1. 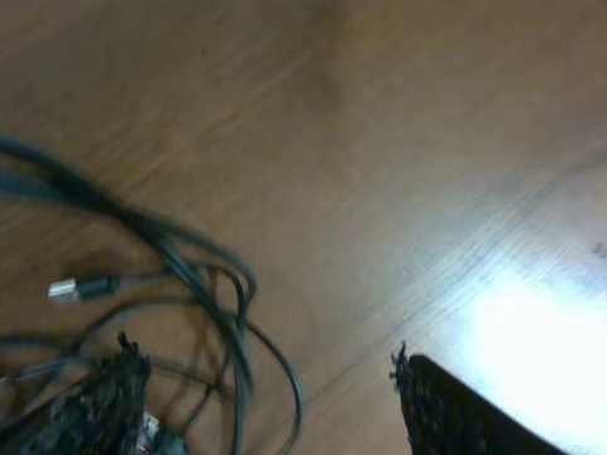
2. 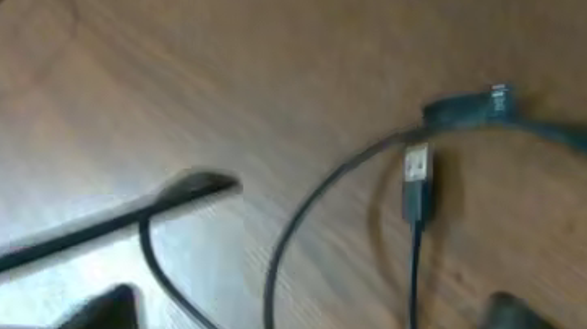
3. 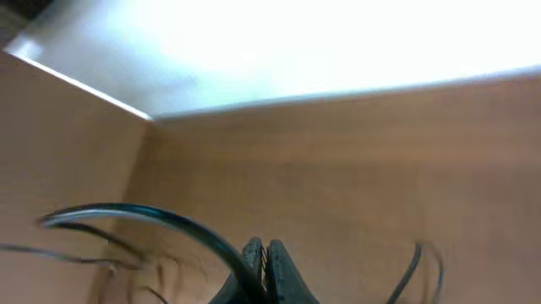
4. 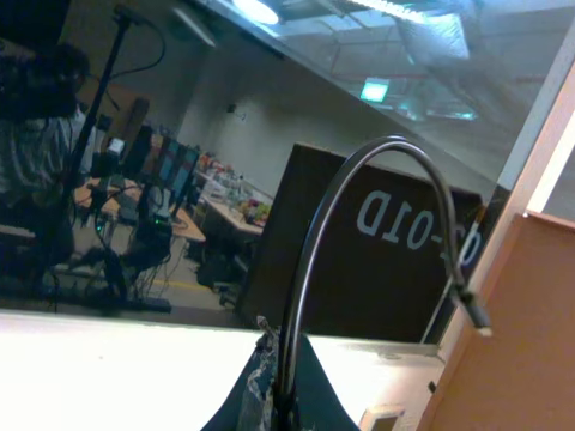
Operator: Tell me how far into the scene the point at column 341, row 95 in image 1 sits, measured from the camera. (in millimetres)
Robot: Maybe 255 mm.
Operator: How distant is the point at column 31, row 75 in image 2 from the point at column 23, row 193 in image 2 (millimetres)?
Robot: ~90 mm
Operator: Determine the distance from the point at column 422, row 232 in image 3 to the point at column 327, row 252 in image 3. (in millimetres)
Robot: Approximately 152 mm.
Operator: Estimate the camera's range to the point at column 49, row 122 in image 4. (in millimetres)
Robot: Somewhere near 436 mm.
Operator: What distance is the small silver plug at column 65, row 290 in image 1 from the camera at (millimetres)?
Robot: Looks like 210 mm.
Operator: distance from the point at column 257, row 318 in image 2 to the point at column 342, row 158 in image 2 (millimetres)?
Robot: About 82 mm apart.
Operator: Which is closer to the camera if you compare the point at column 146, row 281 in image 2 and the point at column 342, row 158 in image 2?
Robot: Pretty sure it's the point at column 342, row 158 in image 2.
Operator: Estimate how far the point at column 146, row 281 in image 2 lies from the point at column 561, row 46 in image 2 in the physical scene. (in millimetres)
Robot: Somewhere around 229 mm.
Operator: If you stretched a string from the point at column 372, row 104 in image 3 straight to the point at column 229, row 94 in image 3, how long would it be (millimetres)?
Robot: It comes to 348 mm.
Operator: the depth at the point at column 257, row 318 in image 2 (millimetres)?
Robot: It's roughly 245 mm from the lens.
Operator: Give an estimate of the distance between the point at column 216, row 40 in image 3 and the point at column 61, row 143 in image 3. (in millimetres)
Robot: About 593 mm.
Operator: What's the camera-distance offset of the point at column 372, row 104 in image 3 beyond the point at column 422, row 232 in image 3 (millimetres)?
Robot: Roughly 117 mm farther from the camera.
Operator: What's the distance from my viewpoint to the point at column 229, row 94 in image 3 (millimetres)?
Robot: Around 694 mm.
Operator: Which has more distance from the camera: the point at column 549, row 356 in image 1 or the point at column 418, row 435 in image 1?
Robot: The point at column 549, row 356 in image 1, I'd say.
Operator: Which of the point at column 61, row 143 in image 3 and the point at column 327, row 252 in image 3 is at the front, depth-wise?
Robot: The point at column 327, row 252 in image 3 is closest.
